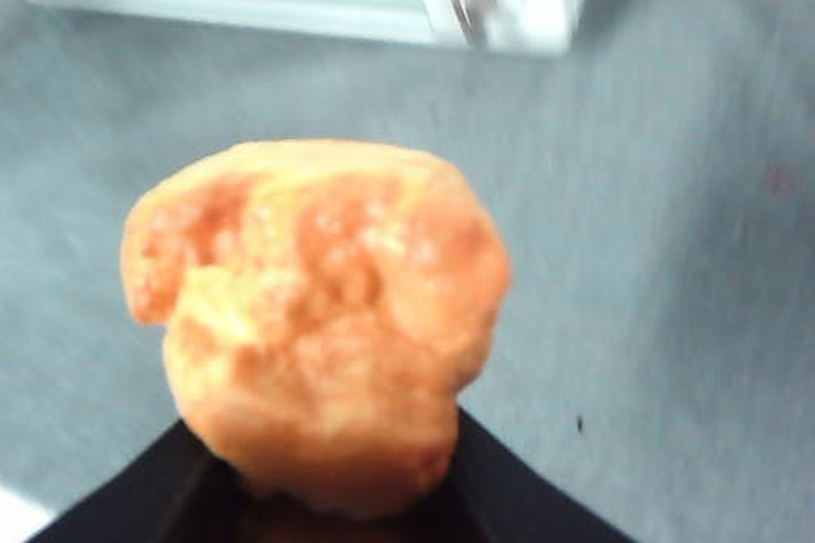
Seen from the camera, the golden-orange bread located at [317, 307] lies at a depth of 8 centimeters.
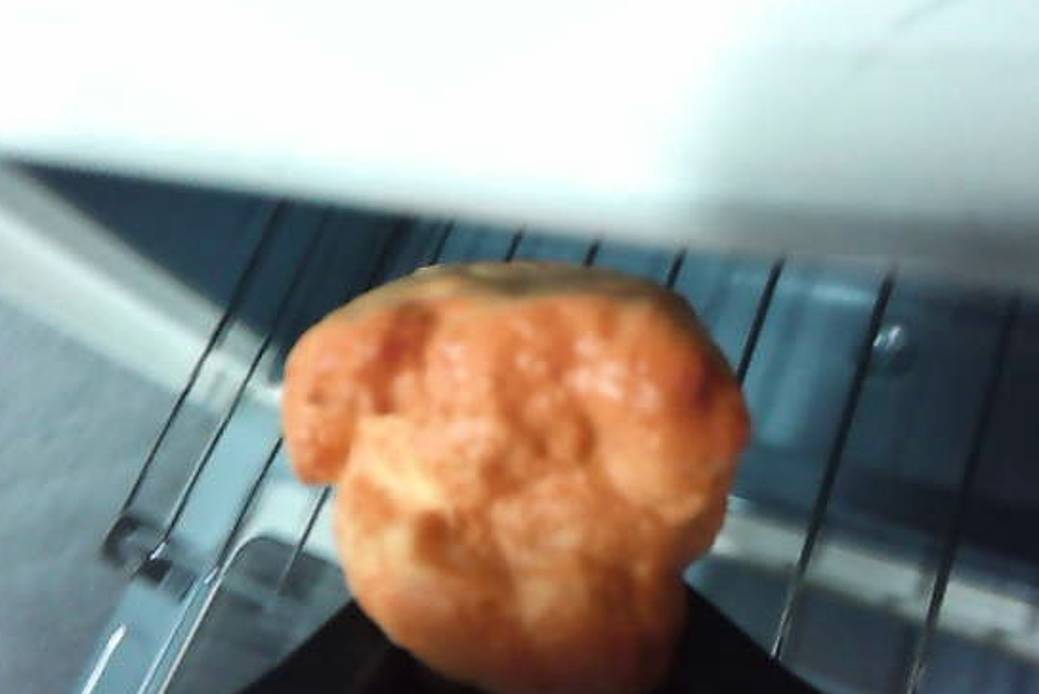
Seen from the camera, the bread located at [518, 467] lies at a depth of 8 centimeters.
